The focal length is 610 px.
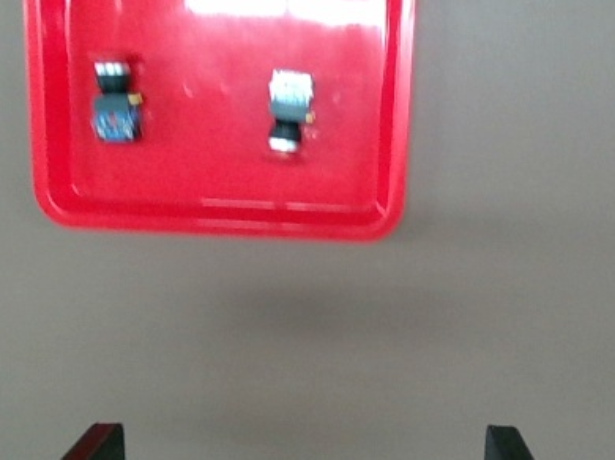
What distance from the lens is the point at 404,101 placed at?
1.710 feet

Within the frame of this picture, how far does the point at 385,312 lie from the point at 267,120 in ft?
0.708

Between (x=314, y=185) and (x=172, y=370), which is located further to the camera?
(x=172, y=370)

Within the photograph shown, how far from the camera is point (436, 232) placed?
0.574m

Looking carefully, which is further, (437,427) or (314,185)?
(437,427)

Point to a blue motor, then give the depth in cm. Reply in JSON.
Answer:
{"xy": [115, 104], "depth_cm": 53.3}

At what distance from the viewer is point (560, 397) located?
1.985 ft

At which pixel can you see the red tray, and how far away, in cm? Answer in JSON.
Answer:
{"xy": [205, 29], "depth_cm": 54.4}

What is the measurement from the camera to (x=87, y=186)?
0.584m

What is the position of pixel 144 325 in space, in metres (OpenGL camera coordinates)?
(-0.159, -0.093, -0.612)

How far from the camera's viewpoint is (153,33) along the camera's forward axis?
0.548m

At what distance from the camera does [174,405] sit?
24.84 inches

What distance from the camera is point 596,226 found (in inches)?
22.17

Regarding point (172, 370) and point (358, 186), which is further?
point (172, 370)

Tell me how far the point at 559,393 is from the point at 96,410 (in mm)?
467

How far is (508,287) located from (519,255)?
33 millimetres

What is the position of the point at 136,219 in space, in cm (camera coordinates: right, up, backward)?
(-15.3, 1.0, -56.1)

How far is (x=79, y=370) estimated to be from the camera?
2.060 feet

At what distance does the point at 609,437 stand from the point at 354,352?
27.9 cm
